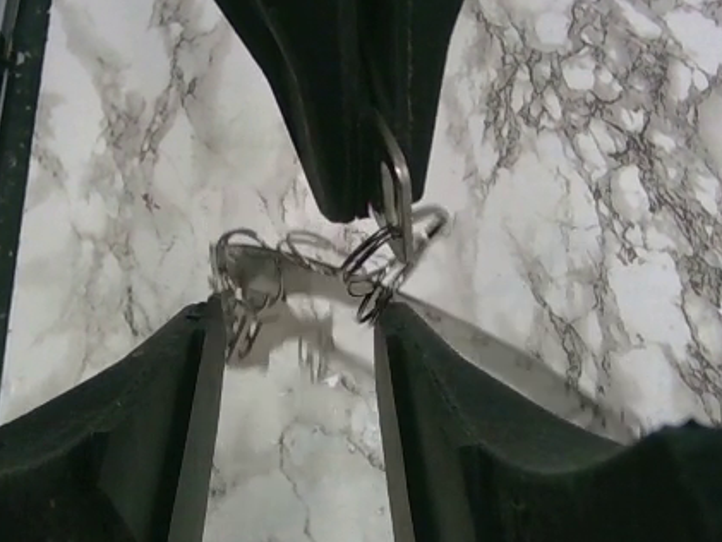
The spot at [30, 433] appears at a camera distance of 3.1 in.
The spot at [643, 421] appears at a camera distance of 14.1 in.
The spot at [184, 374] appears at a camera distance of 4.5 in.
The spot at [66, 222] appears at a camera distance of 15.2 in.
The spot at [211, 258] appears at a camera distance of 15.0 in.
